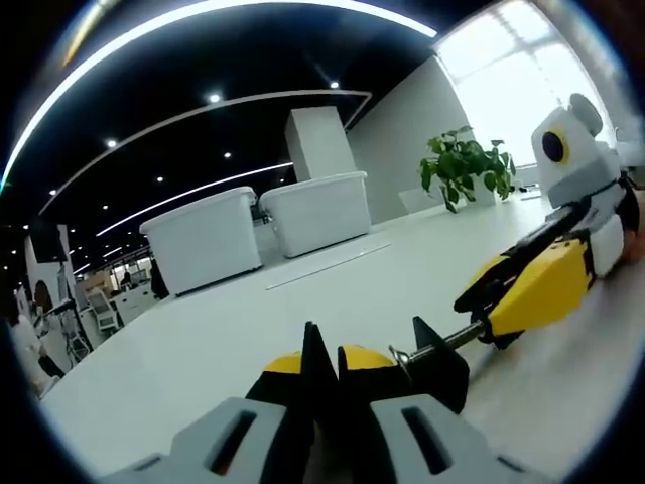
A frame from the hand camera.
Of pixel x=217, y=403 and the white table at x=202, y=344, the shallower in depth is pixel x=217, y=403.
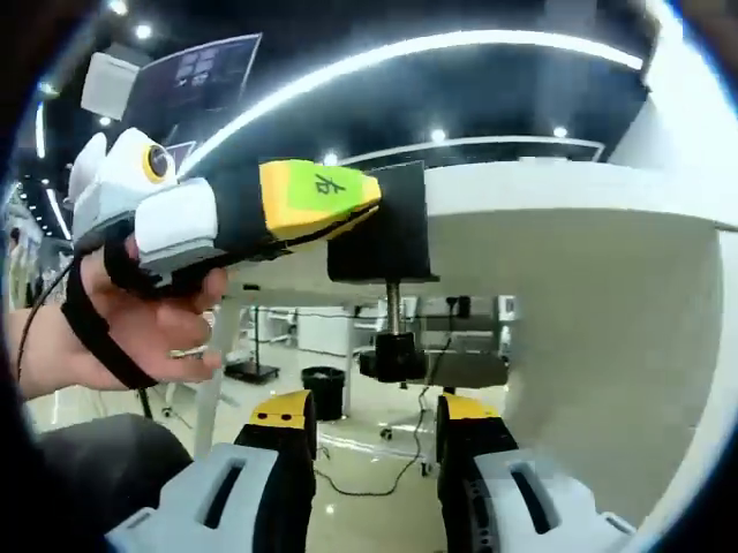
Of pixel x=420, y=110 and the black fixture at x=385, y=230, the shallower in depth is the black fixture at x=385, y=230.
